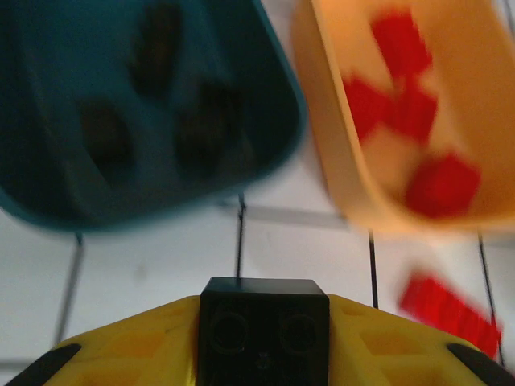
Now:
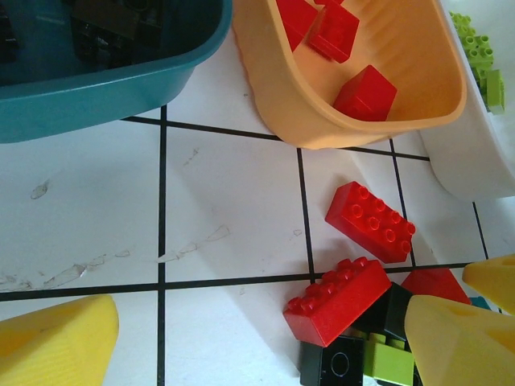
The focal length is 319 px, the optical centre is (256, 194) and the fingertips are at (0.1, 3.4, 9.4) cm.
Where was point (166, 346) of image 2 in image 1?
out of view
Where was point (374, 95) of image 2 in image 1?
[451, 186]
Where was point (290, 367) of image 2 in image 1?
out of view
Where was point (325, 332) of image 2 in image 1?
out of view
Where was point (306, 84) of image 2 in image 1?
[375, 185]
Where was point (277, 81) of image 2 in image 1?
[349, 176]
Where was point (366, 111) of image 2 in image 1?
[441, 205]
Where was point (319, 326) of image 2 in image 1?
out of view
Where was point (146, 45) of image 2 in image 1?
[231, 137]
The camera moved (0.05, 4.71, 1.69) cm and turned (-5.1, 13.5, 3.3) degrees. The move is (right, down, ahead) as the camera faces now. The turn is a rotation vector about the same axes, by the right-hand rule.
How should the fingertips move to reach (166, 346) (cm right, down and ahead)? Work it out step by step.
Match in image 1: out of view, so can't triangulate
Depth ≈ 16.9 cm
Right of the camera = (x - centre x) * depth / focal length = (166 - 256) * 16.9 / 319 = -4.8 cm
Down from the camera = (y - centre y) * depth / focal length = (346 - 194) * 16.9 / 319 = 8.1 cm
From the fingertips = (right, down, depth) - fingertips = (-4.8, 8.1, 16.9) - (0.1, 3.4, 9.4) = (-4.9, 4.7, 7.5) cm
Would closing now pinch that exact spot? no
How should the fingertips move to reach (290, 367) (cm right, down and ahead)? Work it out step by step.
Match in image 1: out of view, so can't triangulate
Depth ≈ 19.4 cm
Right of the camera = (x - centre x) * depth / focal length = (290 - 256) * 19.4 / 319 = 2.1 cm
Down from the camera = (y - centre y) * depth / focal length = (367 - 194) * 19.4 / 319 = 10.5 cm
From the fingertips = (right, down, depth) - fingertips = (2.1, 10.5, 19.4) - (0.1, 3.4, 9.4) = (2.0, 7.1, 10.0) cm
Would closing now pinch that exact spot? no
